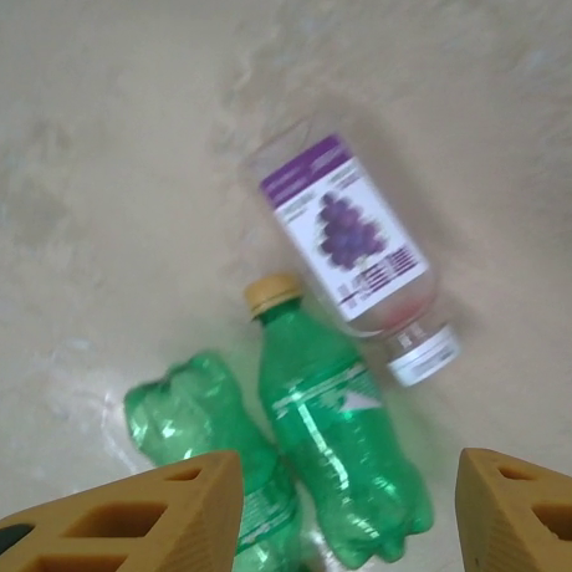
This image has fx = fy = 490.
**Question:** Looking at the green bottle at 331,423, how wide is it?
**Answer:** 0.059 metres

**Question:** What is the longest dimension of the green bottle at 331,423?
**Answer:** 0.158 metres

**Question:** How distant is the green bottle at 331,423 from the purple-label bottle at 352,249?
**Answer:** 0.092 metres

